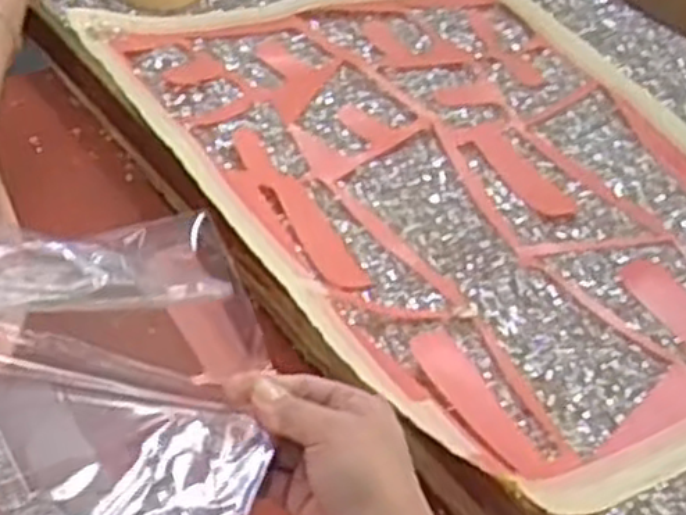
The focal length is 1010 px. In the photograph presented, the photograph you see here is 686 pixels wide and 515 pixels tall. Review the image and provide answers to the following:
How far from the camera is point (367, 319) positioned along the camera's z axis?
695mm

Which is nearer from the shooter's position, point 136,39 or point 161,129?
point 161,129

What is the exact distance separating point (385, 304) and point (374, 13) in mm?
408

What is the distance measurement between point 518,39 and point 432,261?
0.356 metres

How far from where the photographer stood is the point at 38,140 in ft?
2.596

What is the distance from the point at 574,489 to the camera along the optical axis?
606 millimetres

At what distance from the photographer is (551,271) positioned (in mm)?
761

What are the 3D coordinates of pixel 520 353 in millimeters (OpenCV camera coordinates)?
(119, 64, 693)

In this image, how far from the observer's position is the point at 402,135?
0.859 meters

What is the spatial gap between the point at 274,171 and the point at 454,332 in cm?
20.1

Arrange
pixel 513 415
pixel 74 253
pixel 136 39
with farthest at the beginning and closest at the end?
pixel 136 39, pixel 513 415, pixel 74 253

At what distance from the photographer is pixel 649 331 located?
2.377 ft

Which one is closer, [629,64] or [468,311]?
[468,311]

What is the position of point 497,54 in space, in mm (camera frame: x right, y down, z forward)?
(152, -199, 986)

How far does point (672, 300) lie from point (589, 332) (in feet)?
0.234

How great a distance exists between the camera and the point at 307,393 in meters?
0.507

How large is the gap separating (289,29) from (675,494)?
0.557 m

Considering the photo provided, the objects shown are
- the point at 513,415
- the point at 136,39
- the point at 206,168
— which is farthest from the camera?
the point at 136,39

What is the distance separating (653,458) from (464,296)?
0.167 m

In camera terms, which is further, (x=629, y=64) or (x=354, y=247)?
(x=629, y=64)

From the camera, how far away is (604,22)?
1.013 m

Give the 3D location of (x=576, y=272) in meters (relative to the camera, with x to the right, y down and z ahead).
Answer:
(0.174, 0.011, 0.764)

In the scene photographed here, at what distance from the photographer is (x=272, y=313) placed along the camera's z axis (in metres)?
0.680
